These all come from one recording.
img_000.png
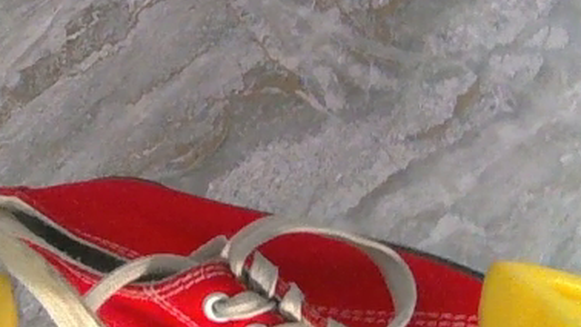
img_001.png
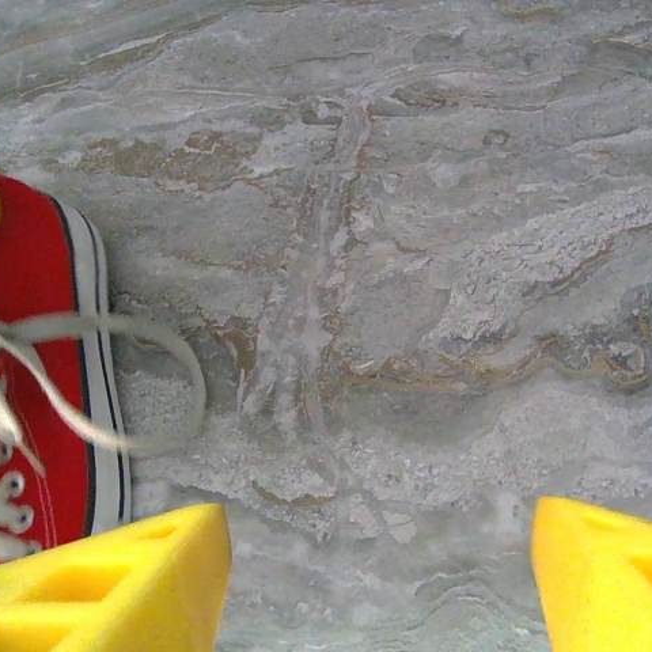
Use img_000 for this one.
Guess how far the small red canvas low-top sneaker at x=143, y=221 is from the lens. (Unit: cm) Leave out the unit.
23
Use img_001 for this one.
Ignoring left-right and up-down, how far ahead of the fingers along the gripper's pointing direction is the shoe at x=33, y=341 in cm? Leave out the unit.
14
